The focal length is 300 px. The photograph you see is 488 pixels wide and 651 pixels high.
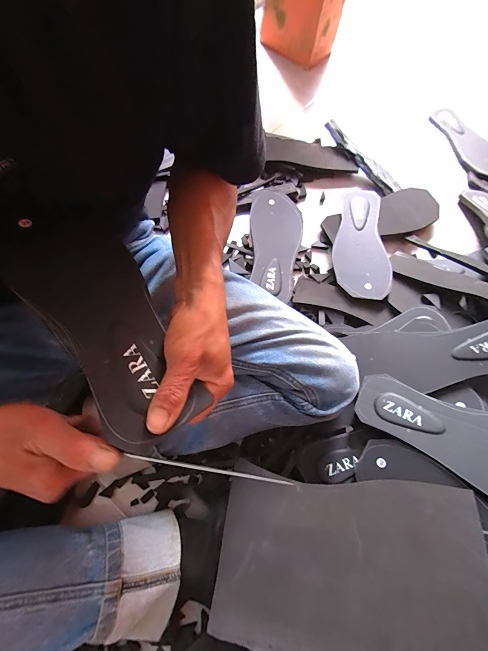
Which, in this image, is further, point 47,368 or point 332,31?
point 332,31

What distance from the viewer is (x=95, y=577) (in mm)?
303

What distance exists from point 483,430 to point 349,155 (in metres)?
0.59

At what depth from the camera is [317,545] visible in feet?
1.02

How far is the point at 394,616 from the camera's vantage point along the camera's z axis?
0.28 meters

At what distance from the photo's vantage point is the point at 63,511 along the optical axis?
373 mm

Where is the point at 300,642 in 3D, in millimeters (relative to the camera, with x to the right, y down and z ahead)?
(53, 298, 278)

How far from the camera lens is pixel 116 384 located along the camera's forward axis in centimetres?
22.4

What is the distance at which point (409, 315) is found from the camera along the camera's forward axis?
1.520ft

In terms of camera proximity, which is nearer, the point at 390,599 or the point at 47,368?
the point at 390,599

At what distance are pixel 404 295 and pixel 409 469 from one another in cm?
29.1

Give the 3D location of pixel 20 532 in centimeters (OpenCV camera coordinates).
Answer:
(-24.1, 22.3, 31.8)

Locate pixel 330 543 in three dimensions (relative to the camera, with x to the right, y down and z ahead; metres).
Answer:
(0.091, 0.229, 0.310)

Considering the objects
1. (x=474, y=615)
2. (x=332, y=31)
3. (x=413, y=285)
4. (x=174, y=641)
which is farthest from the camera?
(x=332, y=31)

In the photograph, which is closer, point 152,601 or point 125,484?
point 152,601

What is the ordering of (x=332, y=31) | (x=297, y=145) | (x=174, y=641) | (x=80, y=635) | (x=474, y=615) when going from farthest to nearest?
(x=332, y=31), (x=297, y=145), (x=174, y=641), (x=80, y=635), (x=474, y=615)

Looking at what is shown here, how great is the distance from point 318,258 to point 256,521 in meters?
0.45

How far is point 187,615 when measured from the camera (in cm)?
36.7

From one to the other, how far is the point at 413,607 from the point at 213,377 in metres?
0.29

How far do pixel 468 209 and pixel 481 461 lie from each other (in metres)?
0.54

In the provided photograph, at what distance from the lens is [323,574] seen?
295mm

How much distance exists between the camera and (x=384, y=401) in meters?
0.40

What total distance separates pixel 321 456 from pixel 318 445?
0.01 m
